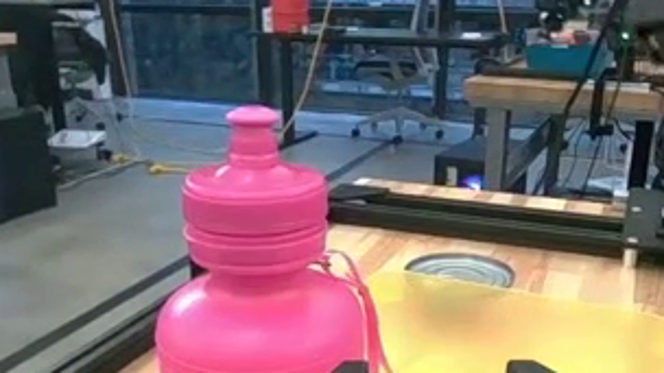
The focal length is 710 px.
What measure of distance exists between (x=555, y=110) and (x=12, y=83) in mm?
2928

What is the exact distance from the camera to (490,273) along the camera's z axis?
0.54 meters

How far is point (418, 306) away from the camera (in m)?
0.46

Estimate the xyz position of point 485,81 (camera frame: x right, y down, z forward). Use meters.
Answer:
(0.421, -0.282, 1.944)

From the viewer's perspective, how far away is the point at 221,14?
5361 mm

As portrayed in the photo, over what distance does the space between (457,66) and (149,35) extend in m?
2.41

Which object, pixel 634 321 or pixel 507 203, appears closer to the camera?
pixel 634 321

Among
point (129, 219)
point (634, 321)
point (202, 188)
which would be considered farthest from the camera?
point (129, 219)

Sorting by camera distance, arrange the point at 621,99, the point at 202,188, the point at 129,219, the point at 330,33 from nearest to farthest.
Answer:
the point at 202,188 < the point at 621,99 < the point at 129,219 < the point at 330,33

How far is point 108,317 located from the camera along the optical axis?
250.2cm

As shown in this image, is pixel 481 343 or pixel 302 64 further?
pixel 302 64

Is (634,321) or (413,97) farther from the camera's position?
(413,97)

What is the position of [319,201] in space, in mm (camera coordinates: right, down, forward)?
(-3, 5, 227)

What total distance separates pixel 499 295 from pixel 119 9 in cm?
568.9

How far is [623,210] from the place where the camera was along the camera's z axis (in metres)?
0.76

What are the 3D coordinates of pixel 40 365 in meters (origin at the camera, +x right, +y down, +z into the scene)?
(-0.897, 0.554, 2.190)

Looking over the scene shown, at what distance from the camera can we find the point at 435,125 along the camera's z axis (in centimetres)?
471.1

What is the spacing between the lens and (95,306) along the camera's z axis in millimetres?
2611

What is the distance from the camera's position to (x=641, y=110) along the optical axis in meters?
1.68

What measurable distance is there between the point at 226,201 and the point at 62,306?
2.62 metres

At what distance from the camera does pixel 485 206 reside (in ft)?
2.51

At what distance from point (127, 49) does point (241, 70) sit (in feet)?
3.21

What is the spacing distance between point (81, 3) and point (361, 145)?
1836 millimetres
